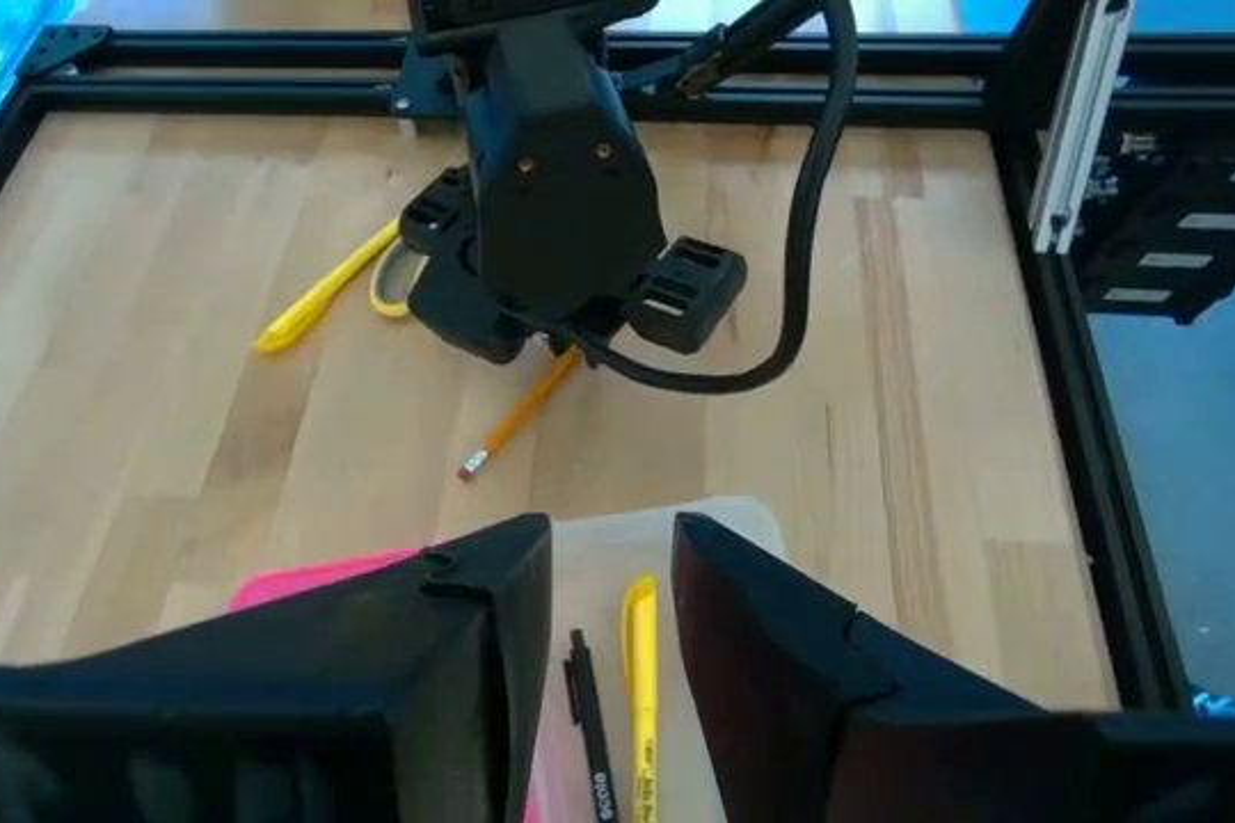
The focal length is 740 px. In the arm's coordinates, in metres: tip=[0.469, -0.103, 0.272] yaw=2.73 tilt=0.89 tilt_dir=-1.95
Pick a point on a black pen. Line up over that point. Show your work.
Black pen: at (588, 723)
Spot straight below the gripper: (569, 760)
Error right in the image: about 0.010 m
Error up in the image: about 0.015 m
Image right, in the arm's axes = (cos(yaw), sin(yaw)) = (cos(2.73), sin(2.73)) = (-0.916, 0.400)
Image up, in the arm's axes = (-sin(yaw), cos(yaw)) = (-0.400, -0.916)
Move = error right * image right + error up * image up = 0.010 * (-0.916, 0.400) + 0.015 * (-0.400, -0.916) = (-0.015, -0.010) m
Target = tip + move = (0.469, -0.103) + (-0.015, -0.010) = (0.454, -0.113) m
Length of the move = sqrt((-0.015)^2 + (-0.010)^2) = 0.018 m
Lined up before the move (within 0.02 m)? 0.018 < 0.02, so yes
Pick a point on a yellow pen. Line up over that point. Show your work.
Yellow pen: at (641, 689)
Spot straight below the gripper: (569, 760)
Error right in the image: about 0.034 m
Error up in the image: about 0.029 m
Image right, in the arm's axes = (cos(yaw), sin(yaw)) = (cos(2.73), sin(2.73)) = (-0.916, 0.400)
Image up, in the arm's axes = (-sin(yaw), cos(yaw)) = (-0.400, -0.916)
Move = error right * image right + error up * image up = 0.034 * (-0.916, 0.400) + 0.029 * (-0.400, -0.916) = (-0.043, -0.013) m
Target = tip + move = (0.469, -0.103) + (-0.043, -0.013) = (0.426, -0.116) m
Length of the move = sqrt((-0.043)^2 + (-0.013)^2) = 0.045 m
Lined up before the move (within 0.02 m)? 0.045 >= 0.02, so no
